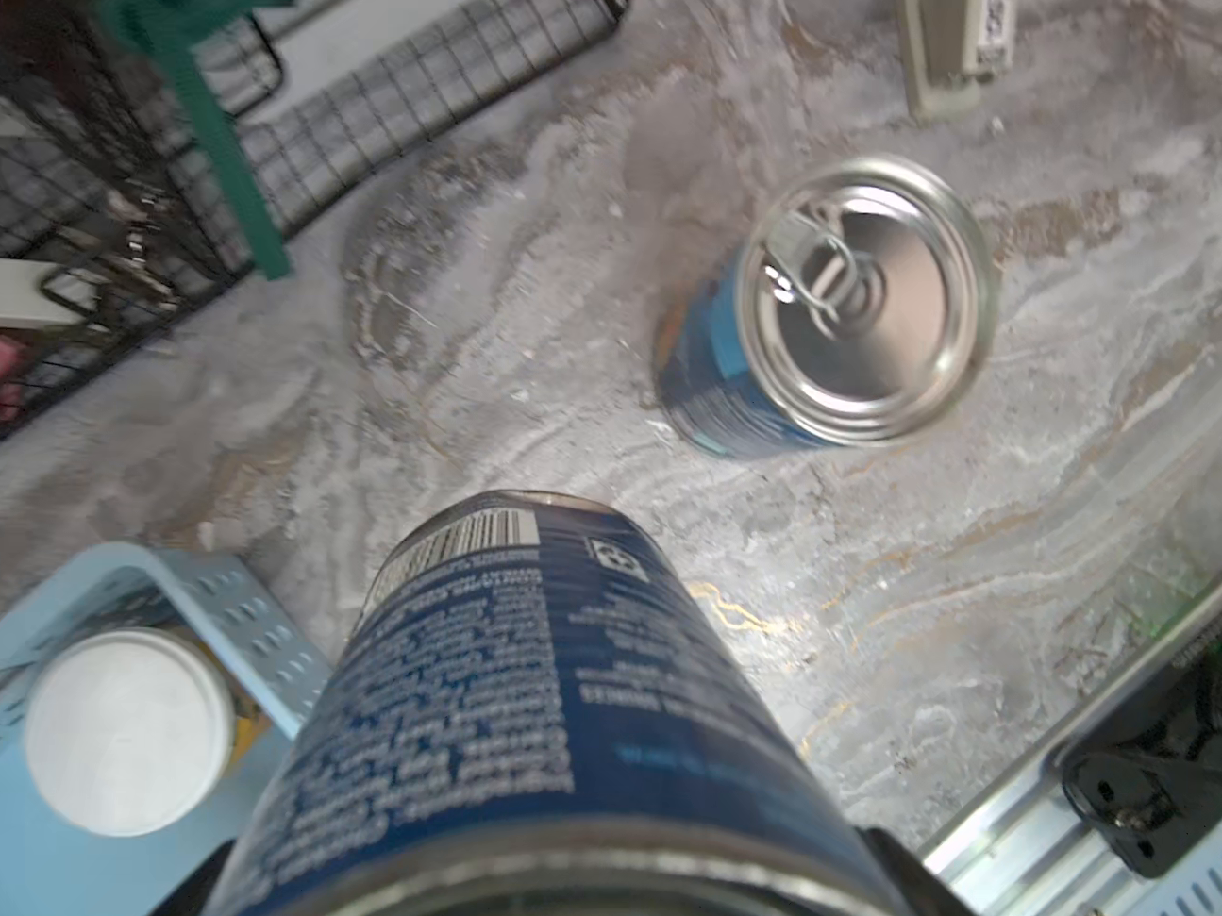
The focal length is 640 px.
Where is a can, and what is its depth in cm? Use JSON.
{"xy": [829, 344], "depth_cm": 20.0}
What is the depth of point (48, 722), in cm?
21.3
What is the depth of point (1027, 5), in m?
0.315
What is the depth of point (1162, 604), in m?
0.324
